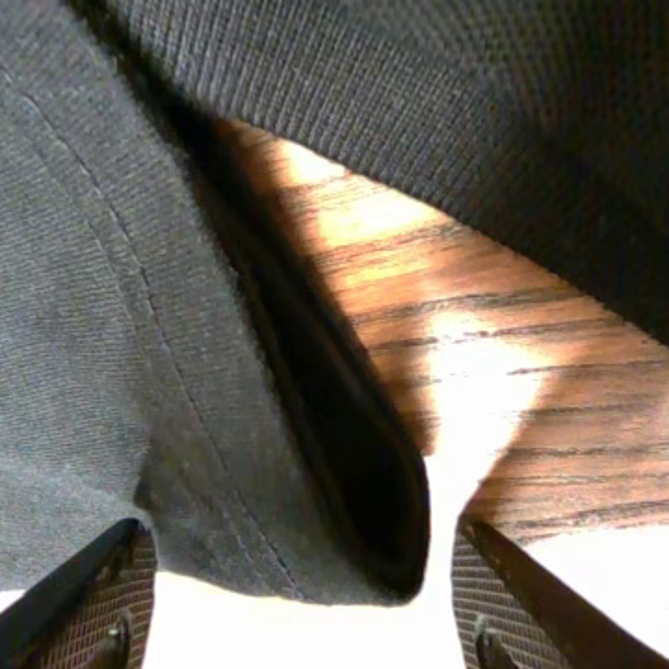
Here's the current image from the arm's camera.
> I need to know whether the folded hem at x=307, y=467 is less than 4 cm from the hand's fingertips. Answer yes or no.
Yes.
